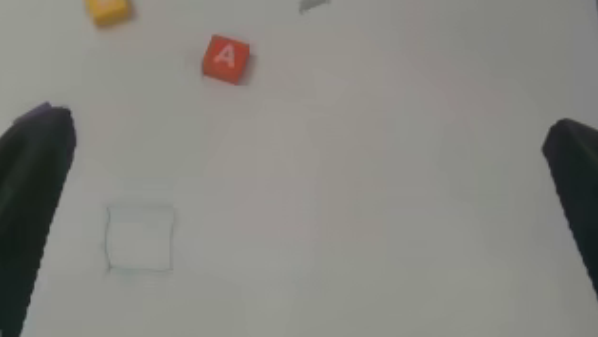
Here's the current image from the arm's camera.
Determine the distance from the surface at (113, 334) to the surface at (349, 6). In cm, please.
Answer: Roughly 31.4 cm.
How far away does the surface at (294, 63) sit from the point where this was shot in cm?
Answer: Roughly 49.1 cm.
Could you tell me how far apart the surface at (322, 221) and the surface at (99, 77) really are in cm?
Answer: Roughly 20.5 cm.
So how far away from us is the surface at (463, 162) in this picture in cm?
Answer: Roughly 47.7 cm.
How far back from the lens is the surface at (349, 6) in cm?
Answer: Roughly 51.3 cm.
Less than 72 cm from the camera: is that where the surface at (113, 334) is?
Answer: Yes.
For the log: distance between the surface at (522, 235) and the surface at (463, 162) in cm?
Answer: Roughly 6.7 cm.
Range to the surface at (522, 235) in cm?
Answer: Roughly 46.3 cm.
